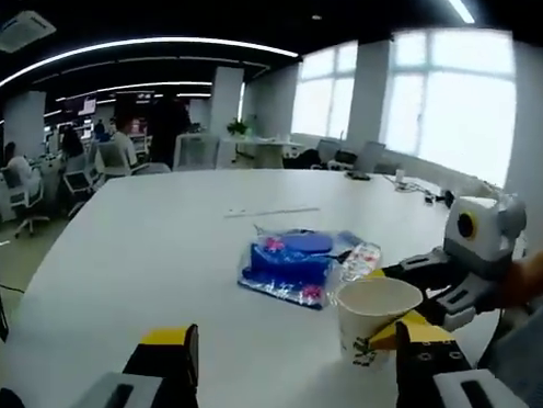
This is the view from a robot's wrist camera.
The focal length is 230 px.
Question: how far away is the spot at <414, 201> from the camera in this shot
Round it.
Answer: Around 0.94 m.

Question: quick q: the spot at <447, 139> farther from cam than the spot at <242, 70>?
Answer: no

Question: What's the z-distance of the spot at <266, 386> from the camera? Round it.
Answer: It's about 0.17 m away.

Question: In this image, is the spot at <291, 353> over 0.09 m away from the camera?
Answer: yes

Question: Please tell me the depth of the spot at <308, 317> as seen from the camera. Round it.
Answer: About 0.27 m.

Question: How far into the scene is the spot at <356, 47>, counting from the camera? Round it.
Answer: Looks like 2.97 m.

